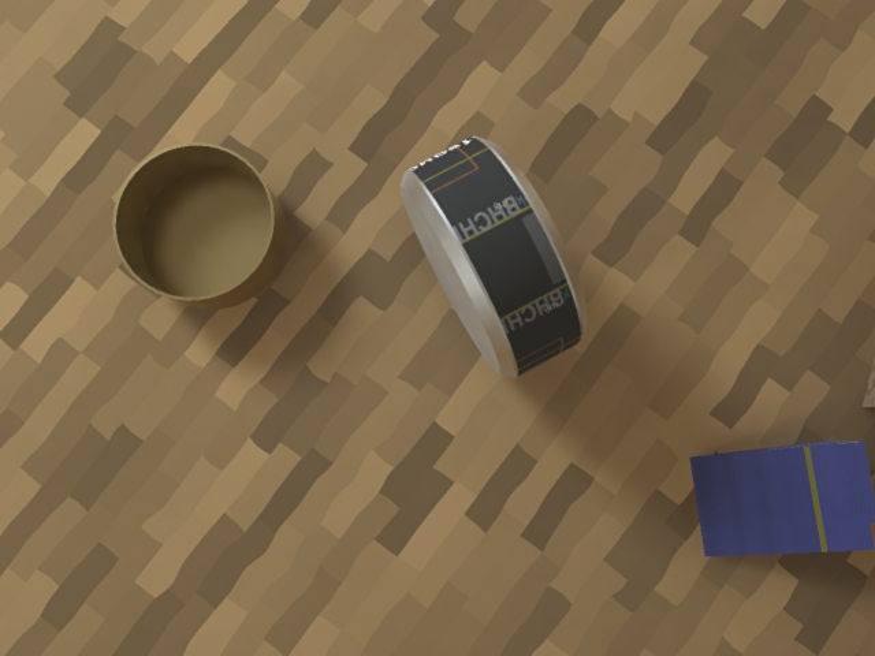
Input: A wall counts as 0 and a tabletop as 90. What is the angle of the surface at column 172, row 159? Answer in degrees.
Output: approximately 1°
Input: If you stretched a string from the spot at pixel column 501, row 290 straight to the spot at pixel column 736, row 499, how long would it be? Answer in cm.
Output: approximately 14 cm
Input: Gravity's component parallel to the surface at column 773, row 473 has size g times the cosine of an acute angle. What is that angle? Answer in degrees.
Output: approximately 67°
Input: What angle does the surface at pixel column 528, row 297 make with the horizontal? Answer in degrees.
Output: approximately 32°
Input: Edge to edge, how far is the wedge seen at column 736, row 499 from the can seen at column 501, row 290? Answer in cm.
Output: approximately 8 cm
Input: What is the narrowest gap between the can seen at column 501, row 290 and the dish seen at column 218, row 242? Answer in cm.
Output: approximately 5 cm
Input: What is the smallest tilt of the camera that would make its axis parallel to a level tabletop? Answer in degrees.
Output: approximately 83°
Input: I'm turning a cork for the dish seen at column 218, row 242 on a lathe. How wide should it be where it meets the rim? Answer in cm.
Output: approximately 6 cm
